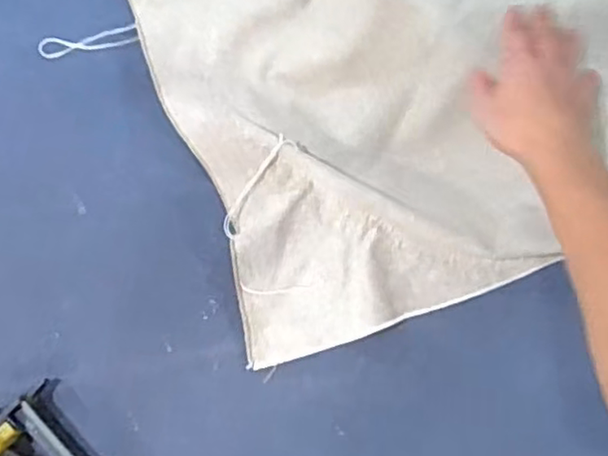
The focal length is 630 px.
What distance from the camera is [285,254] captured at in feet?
2.145

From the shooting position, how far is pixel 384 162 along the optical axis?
650 mm

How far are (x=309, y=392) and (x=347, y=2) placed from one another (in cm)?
38.8

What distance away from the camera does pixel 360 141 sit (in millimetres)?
647

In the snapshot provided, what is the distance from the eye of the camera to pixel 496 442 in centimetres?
62.9

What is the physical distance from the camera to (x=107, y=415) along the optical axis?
26.10 inches

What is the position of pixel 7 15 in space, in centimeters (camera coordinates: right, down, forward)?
(-32.6, -23.7, 70.0)

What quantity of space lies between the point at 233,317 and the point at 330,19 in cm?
31.7

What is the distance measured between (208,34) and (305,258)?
0.840 ft

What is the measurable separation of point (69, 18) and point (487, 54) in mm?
456

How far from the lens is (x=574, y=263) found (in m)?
0.396

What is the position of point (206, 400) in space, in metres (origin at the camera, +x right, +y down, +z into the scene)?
(-0.092, 0.162, 0.659)

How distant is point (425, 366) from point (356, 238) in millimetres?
141

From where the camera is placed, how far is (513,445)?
2.044 ft

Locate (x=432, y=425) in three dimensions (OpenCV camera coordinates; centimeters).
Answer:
(12.7, 18.7, 64.3)

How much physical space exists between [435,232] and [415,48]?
18.5 centimetres

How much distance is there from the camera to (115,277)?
26.39 inches

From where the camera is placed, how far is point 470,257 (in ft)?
2.080
